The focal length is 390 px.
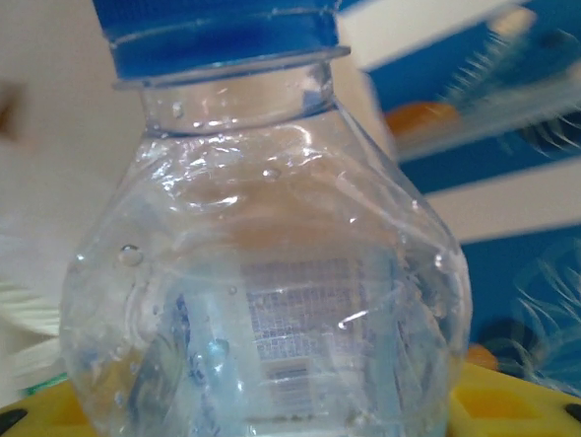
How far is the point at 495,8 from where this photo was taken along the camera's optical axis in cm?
53.5

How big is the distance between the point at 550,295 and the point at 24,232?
2.542 ft

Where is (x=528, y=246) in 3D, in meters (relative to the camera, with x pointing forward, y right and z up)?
(0.708, 0.437, -0.051)

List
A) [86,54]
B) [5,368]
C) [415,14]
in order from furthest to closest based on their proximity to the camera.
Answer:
[415,14] → [5,368] → [86,54]

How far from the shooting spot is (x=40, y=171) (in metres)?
0.158

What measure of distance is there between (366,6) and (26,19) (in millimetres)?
459

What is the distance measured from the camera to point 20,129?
0.536 feet

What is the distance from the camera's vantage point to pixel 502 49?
0.614 metres

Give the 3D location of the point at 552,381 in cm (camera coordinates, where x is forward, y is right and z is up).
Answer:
(64.3, 44.0, -27.3)

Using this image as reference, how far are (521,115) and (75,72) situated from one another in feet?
2.659

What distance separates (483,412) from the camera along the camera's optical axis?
0.238ft

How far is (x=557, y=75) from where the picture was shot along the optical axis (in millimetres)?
682

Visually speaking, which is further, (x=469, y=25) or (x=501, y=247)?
(x=501, y=247)

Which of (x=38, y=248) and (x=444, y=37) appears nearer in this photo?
(x=38, y=248)

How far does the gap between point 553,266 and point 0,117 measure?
0.794m

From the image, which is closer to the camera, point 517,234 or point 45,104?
point 45,104

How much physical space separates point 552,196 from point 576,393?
33.3cm

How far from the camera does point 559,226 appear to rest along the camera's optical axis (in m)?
0.687

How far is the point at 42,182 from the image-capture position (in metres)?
0.158

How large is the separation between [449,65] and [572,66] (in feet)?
0.721

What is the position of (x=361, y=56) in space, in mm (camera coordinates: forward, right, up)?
(611, 112, 254)

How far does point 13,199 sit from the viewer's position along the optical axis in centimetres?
15.9

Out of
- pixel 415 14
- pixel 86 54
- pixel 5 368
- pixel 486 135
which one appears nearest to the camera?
pixel 86 54
